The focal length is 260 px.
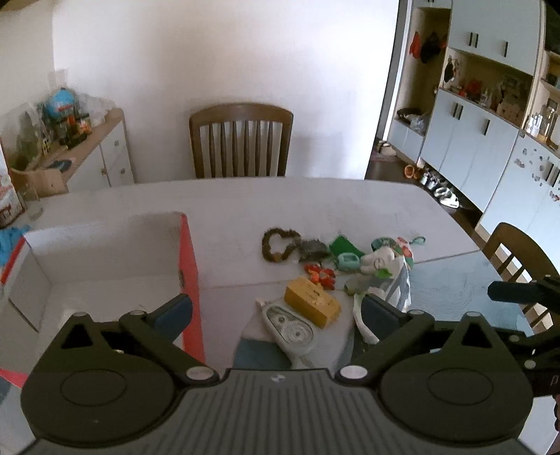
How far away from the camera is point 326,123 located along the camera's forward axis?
121.6cm

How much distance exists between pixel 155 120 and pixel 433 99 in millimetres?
2691

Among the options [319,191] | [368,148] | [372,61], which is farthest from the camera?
[368,148]

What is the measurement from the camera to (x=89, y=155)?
2.161ft

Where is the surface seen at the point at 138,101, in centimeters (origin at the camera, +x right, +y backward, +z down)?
(-61.5, -93.4, -58.4)

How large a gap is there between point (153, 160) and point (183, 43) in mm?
571

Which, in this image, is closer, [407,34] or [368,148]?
[368,148]

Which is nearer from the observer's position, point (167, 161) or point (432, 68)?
point (167, 161)

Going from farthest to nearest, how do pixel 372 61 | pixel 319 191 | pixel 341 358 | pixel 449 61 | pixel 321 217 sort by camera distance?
pixel 449 61 > pixel 372 61 > pixel 319 191 > pixel 321 217 > pixel 341 358

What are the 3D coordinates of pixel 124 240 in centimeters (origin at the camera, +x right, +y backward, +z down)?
(-20.7, -31.2, 0.9)

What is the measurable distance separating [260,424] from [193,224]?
449 mm

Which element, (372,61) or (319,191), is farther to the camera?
(372,61)

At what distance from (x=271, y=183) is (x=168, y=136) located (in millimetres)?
777

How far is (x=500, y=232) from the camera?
559 mm

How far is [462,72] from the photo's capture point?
1.737 metres

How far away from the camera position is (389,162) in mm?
2625

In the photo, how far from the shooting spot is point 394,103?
258.0cm

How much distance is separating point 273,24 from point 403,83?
2.306 m

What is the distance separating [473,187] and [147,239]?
2.383 m

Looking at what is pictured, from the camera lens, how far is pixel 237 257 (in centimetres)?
41.0

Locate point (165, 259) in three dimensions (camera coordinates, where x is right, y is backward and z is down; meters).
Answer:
(-0.159, -0.348, 0.037)

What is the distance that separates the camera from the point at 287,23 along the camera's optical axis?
0.850m

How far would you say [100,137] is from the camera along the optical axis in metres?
0.758
